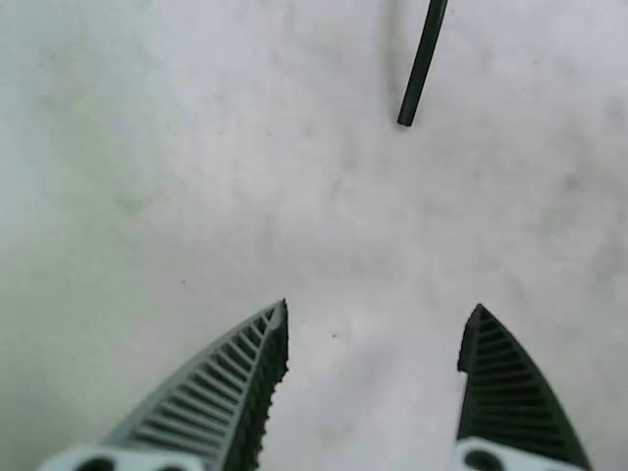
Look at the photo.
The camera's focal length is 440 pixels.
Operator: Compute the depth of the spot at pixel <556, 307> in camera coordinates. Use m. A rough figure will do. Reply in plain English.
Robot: Around 0.15 metres.
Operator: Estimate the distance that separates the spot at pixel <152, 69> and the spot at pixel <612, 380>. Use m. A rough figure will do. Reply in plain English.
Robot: Somewhere around 0.19 metres.
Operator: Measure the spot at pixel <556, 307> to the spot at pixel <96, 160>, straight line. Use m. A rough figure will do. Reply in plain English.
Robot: I'd say 0.17 metres.
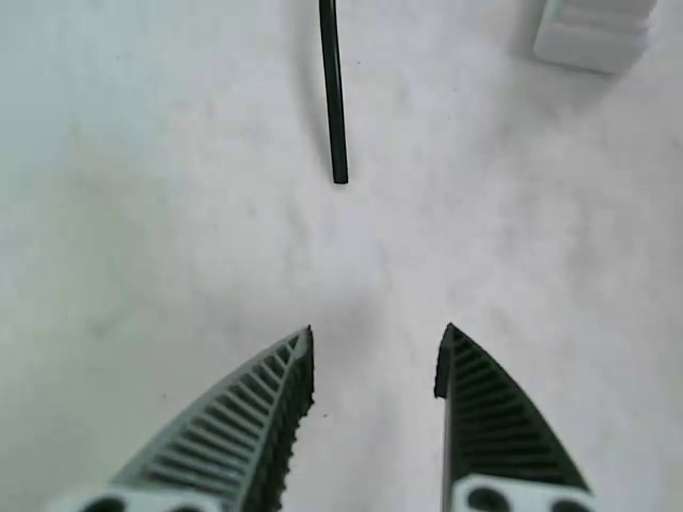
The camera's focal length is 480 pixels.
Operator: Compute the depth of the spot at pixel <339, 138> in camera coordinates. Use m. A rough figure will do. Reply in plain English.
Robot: Around 0.15 metres.
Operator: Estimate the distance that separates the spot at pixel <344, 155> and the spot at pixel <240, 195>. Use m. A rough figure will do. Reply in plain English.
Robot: Somewhere around 0.04 metres.
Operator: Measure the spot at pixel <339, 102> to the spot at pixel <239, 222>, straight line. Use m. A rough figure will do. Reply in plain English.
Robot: I'd say 0.05 metres.
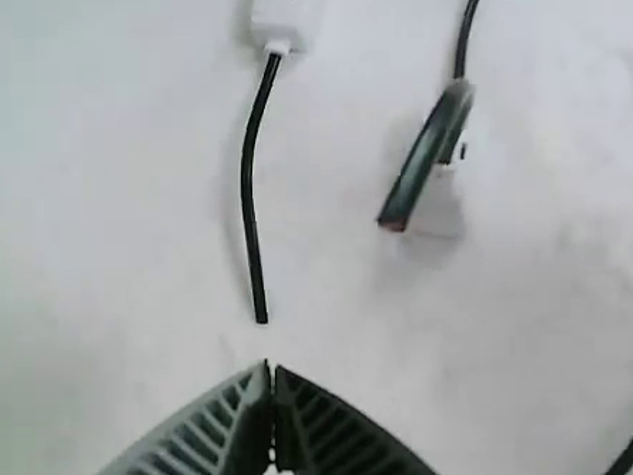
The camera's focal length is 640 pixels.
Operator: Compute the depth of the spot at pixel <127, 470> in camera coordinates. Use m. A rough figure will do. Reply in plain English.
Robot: Around 0.09 metres.
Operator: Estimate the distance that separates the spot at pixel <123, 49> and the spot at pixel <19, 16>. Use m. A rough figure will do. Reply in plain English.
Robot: Somewhere around 0.06 metres.
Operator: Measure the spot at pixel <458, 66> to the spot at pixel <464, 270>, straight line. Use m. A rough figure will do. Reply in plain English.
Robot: I'd say 0.09 metres.
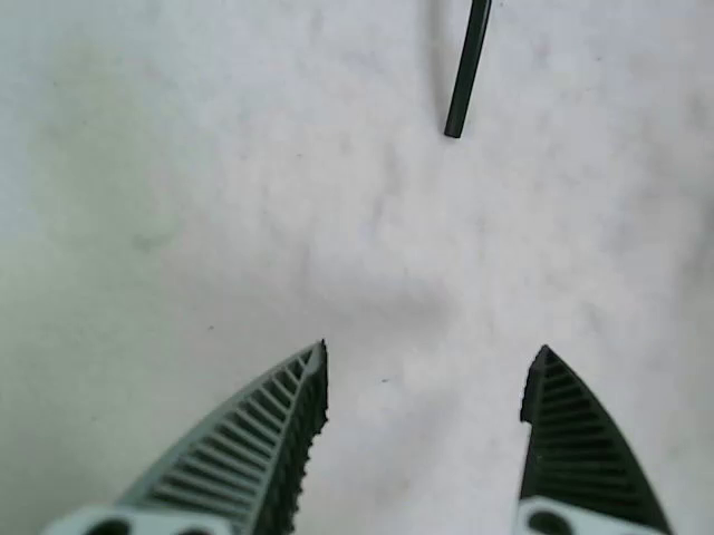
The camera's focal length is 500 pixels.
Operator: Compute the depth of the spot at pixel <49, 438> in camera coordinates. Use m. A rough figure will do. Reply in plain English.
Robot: Around 0.17 metres.
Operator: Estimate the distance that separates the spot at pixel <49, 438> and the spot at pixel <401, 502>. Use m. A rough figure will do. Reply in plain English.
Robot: Somewhere around 0.12 metres.
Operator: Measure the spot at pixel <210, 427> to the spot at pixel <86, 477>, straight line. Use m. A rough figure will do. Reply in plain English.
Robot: I'd say 0.10 metres.
